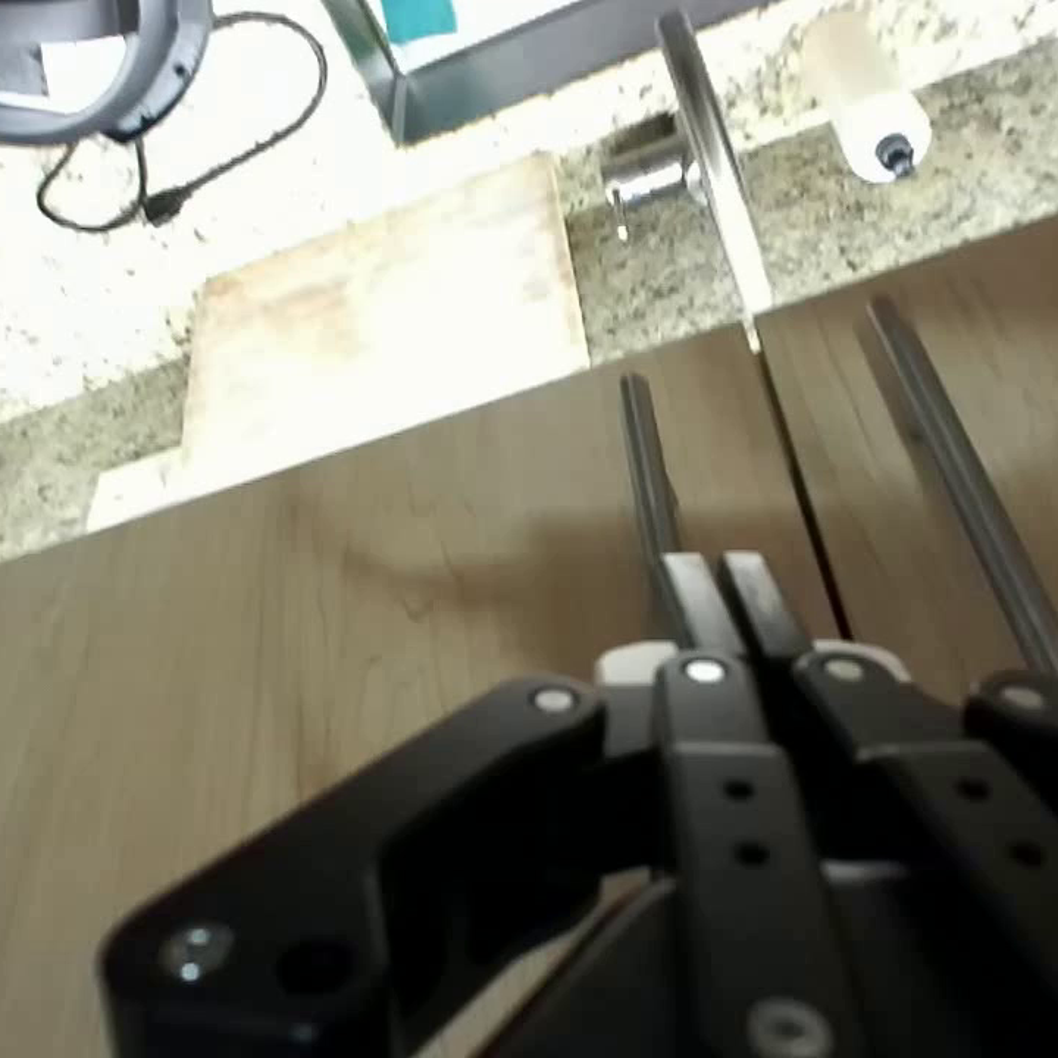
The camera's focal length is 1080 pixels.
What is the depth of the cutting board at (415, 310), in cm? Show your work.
Physical size: about 37.9 cm
Edges: (189, 386), (569, 259)
Apparent size = sqrt((569 - 189)^2 + (386 - 259)^2) = 401 px
Distance from the camera = focal length * physical size / apparent size = 1080 * 37.9 / 401 = 102.1 cm
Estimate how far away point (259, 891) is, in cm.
9.1
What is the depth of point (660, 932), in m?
0.09
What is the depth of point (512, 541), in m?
0.39
